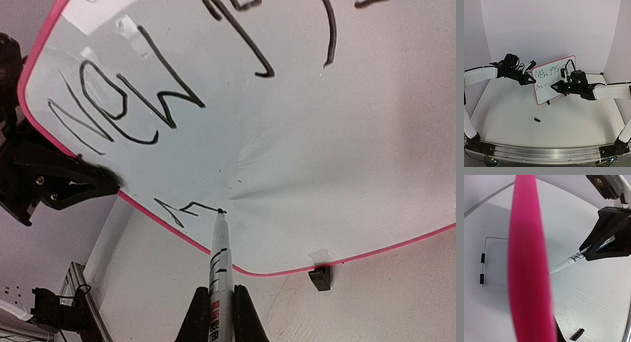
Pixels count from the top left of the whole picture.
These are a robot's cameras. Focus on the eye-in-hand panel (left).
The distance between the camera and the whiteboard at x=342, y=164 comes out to 0.122m.
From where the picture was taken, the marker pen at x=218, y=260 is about 0.106m away.
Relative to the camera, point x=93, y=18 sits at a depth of 0.077m.
